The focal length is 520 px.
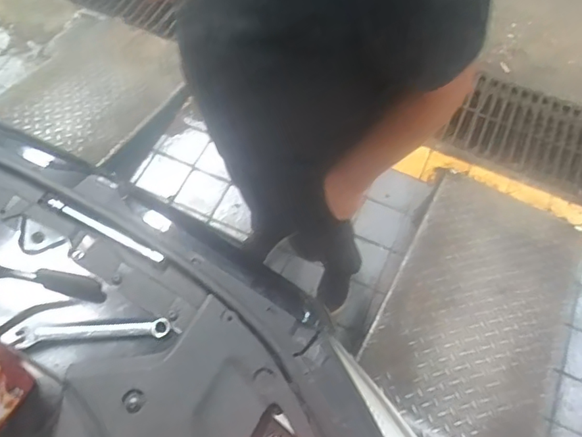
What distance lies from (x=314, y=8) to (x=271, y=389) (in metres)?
0.478

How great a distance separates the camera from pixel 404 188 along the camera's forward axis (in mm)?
1853

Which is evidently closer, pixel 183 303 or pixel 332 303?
pixel 183 303

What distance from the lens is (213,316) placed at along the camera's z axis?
73.5cm

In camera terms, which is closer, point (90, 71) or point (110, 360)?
point (110, 360)

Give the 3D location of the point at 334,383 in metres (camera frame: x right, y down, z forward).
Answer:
(0.060, 0.228, 0.723)

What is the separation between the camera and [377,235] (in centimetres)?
185.2

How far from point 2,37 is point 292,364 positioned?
2131mm

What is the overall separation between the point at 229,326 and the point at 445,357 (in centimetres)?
94.5

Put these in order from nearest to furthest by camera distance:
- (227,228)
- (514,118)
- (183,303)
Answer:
1. (183,303)
2. (227,228)
3. (514,118)

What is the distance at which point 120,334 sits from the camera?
0.711 m

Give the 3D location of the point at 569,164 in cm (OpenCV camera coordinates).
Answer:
(114.0, -22.2, 213.8)

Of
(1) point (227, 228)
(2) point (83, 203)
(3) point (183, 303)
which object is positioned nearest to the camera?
(3) point (183, 303)

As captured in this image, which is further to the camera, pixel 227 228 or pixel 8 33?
pixel 8 33

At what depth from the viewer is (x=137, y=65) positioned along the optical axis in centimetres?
202.9

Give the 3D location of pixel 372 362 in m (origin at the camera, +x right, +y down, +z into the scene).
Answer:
(0.225, 0.399, 1.443)

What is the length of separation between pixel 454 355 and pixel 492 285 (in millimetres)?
293

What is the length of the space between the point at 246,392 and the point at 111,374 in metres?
0.176

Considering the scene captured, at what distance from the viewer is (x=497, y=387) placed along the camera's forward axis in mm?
1434

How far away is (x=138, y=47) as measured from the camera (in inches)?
81.16

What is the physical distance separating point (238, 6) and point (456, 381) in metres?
1.183

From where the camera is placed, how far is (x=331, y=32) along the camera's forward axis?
0.605 meters

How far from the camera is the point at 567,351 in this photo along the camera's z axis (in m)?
1.618
